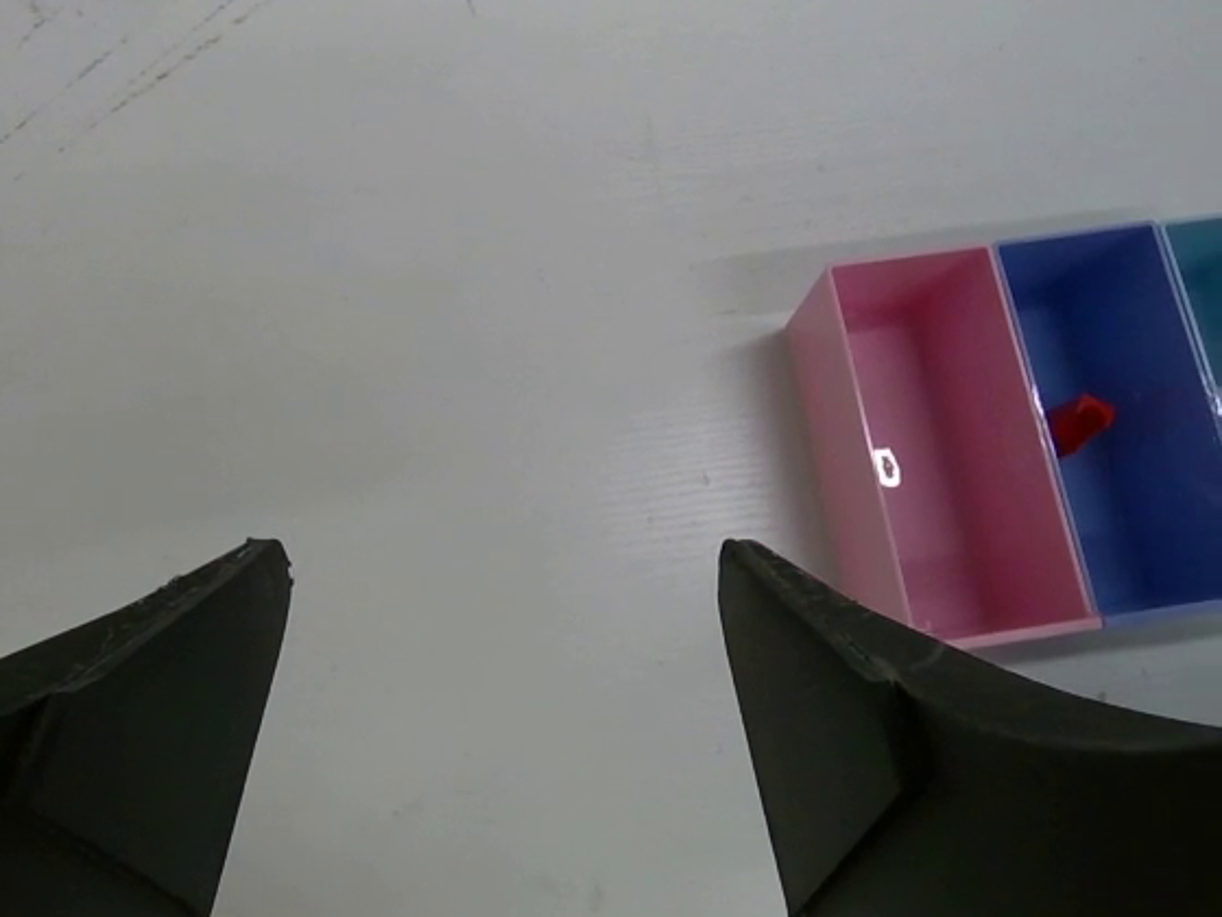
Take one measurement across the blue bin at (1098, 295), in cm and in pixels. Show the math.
Physical size ≈ 17.1 cm
Edges: (1081, 233), (1186, 608)
Size in the image = √((1186 - 1081)² + (608 - 233)²) = 389 px
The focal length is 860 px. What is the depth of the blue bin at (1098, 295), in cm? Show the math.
Depth = focal length × physical size / size in the image = 860 × 17.1 / 389 = 37.8 cm
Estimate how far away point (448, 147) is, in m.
0.460
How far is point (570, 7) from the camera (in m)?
0.478
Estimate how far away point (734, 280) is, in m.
0.441
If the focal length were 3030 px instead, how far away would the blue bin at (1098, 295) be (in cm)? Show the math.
Depth = focal length × physical size / size in the image = 3030 × 17.1 / 389 = 133.2 cm
